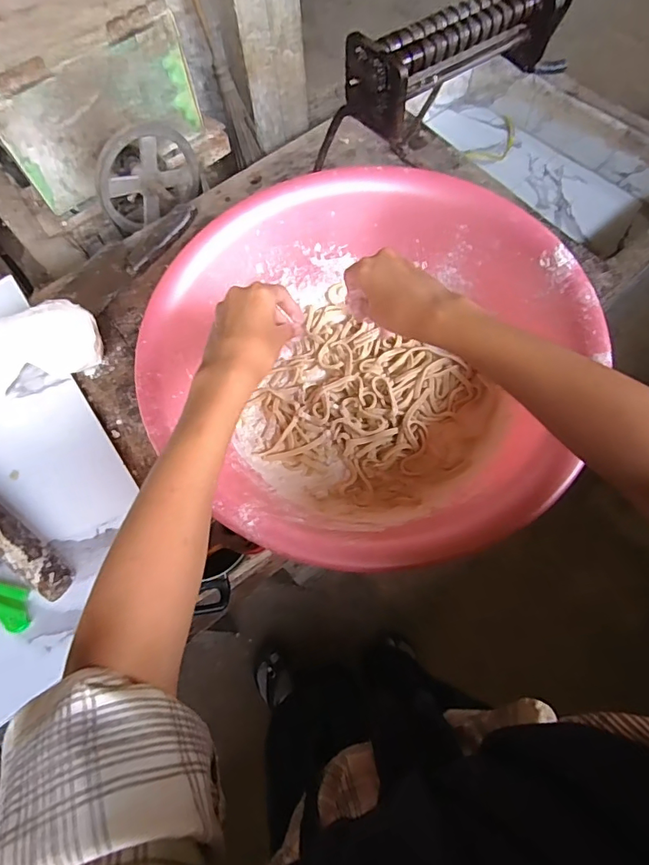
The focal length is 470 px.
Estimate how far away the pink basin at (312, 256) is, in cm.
47.8
